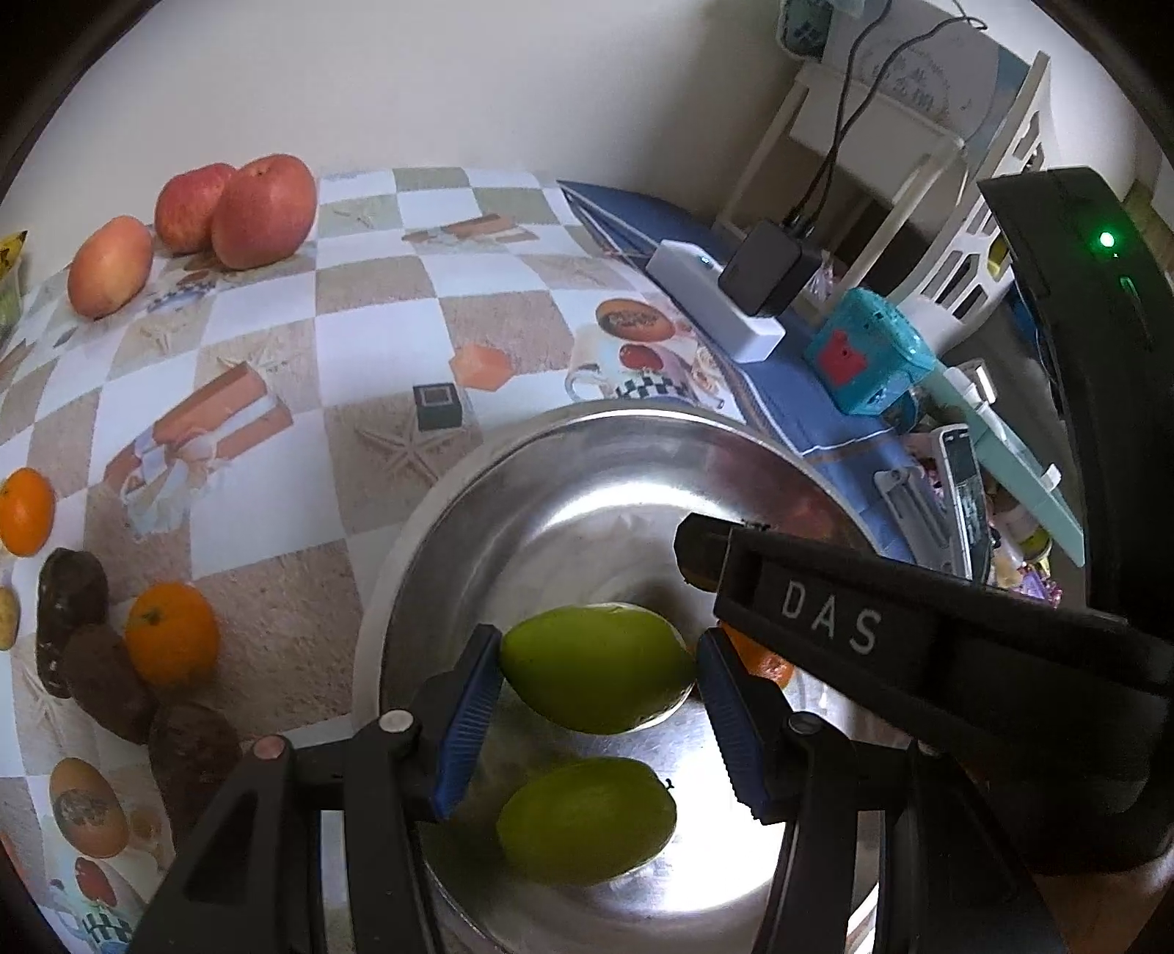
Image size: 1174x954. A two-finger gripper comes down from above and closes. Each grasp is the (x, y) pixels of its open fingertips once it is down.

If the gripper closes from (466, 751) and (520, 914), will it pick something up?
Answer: No

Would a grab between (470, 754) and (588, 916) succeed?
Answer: Yes

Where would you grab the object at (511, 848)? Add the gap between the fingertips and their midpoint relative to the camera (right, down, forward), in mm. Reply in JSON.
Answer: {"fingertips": [[532, 735], [613, 886]], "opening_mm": 59, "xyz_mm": [-7, 93, 118]}

